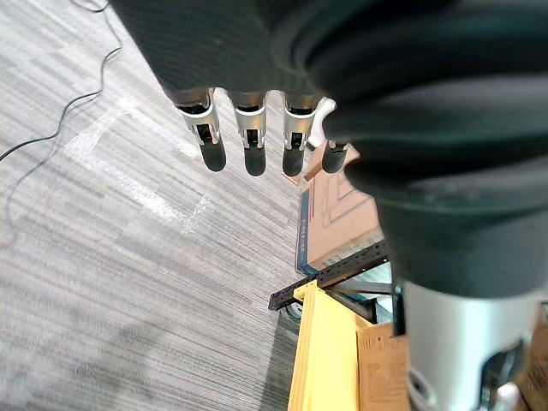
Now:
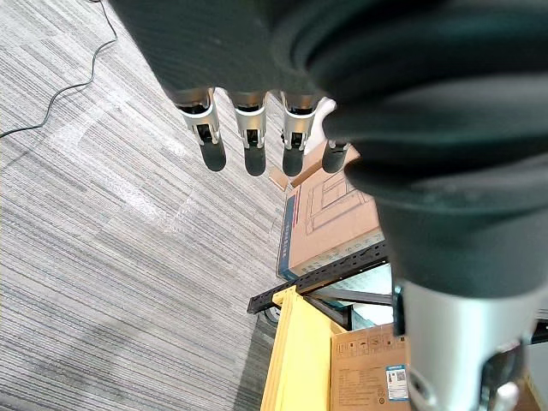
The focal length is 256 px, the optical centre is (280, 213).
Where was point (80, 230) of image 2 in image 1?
[100, 235]
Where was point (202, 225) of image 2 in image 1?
[218, 224]
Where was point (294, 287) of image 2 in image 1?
[314, 281]
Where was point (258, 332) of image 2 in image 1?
[280, 329]
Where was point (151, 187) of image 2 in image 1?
[165, 190]
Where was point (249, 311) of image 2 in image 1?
[270, 307]
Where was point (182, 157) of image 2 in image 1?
[194, 158]
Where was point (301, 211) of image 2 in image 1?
[317, 203]
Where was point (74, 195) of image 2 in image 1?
[93, 202]
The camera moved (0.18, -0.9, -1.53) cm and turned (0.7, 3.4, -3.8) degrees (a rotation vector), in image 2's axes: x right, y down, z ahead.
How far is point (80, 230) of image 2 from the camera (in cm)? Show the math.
Match in image 1: (100, 235)
Lens distortion: small
With the camera's turn undone = (100, 235) rotated by (-0.7, -3.4, 3.8) degrees = (75, 226)
Disparity in x = 75 − 80 = -5 px, too small to triangulate
Estimated depth ≈ 59.0 cm
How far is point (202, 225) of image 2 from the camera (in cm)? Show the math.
Match in image 1: (218, 224)
Lens distortion: small
With the camera's turn undone = (218, 224) rotated by (-0.7, -3.4, 3.8) degrees = (201, 223)
Disparity in y = 223 − 225 = -2 px, too small to triangulate
Estimated depth ≈ 84.3 cm
